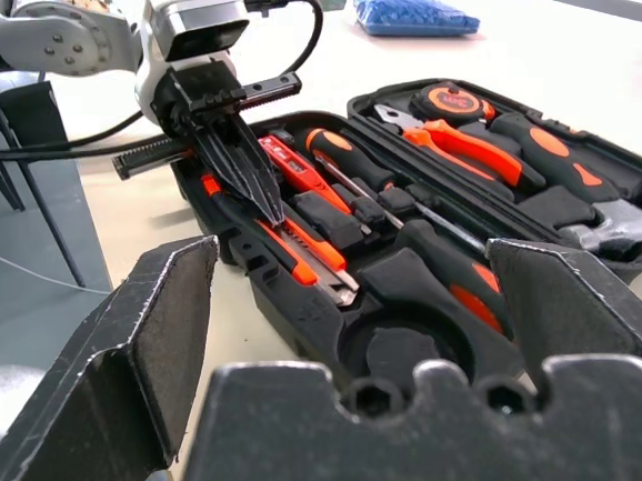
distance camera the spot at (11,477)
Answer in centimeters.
4.7 centimeters
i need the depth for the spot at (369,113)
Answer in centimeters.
38.1 centimeters
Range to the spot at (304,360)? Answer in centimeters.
20.5 centimeters
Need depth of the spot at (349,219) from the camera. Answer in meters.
0.259 meters
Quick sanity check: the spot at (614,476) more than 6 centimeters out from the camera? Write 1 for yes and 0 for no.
0
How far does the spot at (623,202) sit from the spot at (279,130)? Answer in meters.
0.239 meters
